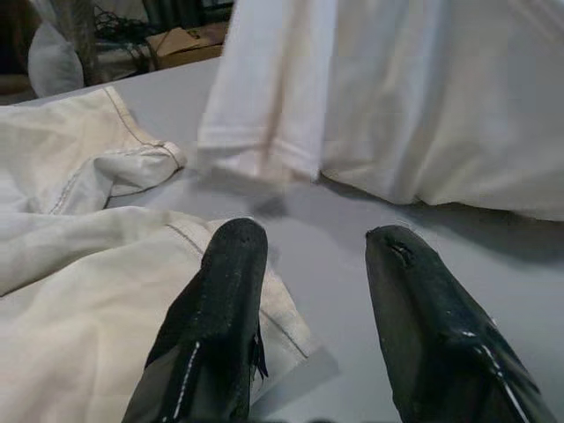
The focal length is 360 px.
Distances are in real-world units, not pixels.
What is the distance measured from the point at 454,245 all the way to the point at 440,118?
0.285 feet

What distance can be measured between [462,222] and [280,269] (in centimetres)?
13.9

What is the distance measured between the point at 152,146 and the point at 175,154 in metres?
0.026

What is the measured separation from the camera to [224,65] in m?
0.241

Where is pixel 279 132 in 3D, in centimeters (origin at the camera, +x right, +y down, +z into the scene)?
(-0.3, -5.2, 23.9)

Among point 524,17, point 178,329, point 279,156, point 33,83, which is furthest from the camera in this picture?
point 33,83

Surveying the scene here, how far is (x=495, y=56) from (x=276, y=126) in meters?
0.132

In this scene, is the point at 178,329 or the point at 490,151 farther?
the point at 490,151

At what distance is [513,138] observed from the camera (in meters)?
0.205

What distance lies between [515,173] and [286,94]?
0.482 ft

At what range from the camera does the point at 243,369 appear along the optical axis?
6.8 centimetres

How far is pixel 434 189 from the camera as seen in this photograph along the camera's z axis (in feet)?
0.851

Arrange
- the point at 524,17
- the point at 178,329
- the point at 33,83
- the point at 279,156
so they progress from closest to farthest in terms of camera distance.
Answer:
the point at 178,329, the point at 524,17, the point at 279,156, the point at 33,83

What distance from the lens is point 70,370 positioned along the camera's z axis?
160 mm

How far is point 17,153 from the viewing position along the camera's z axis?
1.099ft

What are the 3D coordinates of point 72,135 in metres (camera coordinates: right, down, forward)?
(-0.230, -0.083, 0.387)

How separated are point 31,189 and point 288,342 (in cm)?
25.0

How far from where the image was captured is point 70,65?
963mm

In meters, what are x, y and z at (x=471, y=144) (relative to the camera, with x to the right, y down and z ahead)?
(0.115, -0.041, 0.220)

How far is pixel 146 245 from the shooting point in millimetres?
222

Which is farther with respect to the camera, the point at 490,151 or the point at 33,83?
the point at 33,83

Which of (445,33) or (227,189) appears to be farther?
(227,189)

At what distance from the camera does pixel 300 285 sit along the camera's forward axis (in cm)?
23.0
